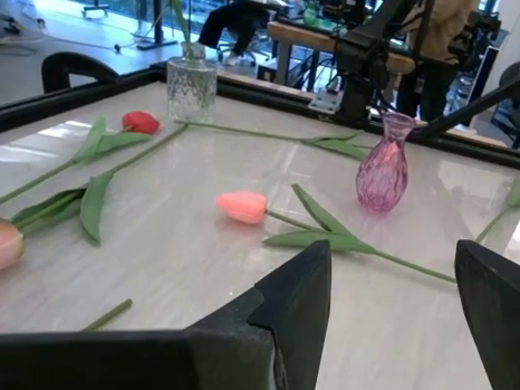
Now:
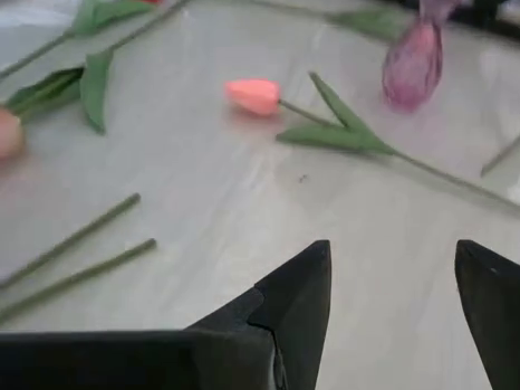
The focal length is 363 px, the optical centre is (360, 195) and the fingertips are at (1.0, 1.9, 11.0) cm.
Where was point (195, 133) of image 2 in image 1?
[187, 242]
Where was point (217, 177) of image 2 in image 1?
[207, 280]
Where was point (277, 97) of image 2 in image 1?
[264, 207]
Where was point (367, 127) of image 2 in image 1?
[348, 230]
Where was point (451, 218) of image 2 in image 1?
[432, 307]
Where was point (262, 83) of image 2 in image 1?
[251, 195]
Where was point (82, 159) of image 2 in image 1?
[77, 269]
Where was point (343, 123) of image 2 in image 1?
[325, 228]
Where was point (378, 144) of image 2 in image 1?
[359, 245]
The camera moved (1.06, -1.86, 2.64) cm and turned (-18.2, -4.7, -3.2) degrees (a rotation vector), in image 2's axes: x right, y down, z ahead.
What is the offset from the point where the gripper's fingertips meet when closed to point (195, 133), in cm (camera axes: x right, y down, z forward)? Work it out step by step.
Same point in image 1: (187, 242)
Lens distortion: small
With the camera's turn undone = (187, 242) rotated by (18.2, 4.7, 3.2) degrees = (221, 117)
Shift in x = 221 − 195 = 26 px
Pixels from centre = 221 − 360 = -139 px
Depth = (focal length × move right − pixels from centre × move ahead) / shift = (363 × 1.06 − (-139) × 2.64) / 26 = (384.78 − (-366.96)) / 26 = 751.74 / 26 = 28.9 cm
Right of the camera = (x − centre x) × depth / focal length = (195 − 360) × 28.9 / 363 = -13.1 cm
Down from the camera = (y − centre y) × depth / focal length = (133 − 195) × 28.9 / 363 = -4.9 cm
Offset = (right, down, depth) − fingertips = (-13.1, -4.9, 28.9) − (1.0, 1.9, 11.0) = (-14.1, -6.8, 17.9) cm
Would closing now pinch that exact spot? no
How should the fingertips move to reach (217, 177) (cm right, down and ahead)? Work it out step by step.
Same point in image 1: (207, 280)
Lens distortion: small
With the camera's turn undone = (207, 280) rotated by (18.2, 4.7, 3.2) degrees = (243, 155)
Shift in x = 243 − 217 = 26 px
Pixels from centre = 243 − 360 = -117 px
Depth = (focal length × move right − pixels from centre × move ahead) / shift = (363 × 1.06 − (-117) × 2.64) / 26 = (384.78 − (-308.88)) / 26 = 693.66 / 26 = 26.7 cm
Right of the camera = (x − centre x) × depth / focal length = (217 − 360) × 26.7 / 363 = -10.5 cm
Down from the camera = (y − centre y) × depth / focal length = (177 − 195) × 26.7 / 363 = -1.3 cm
Offset = (right, down, depth) − fingertips = (-10.5, -1.3, 26.7) − (1.0, 1.9, 11.0) = (-11.5, -3.2, 15.7) cm
Would closing now pinch that exact spot? no
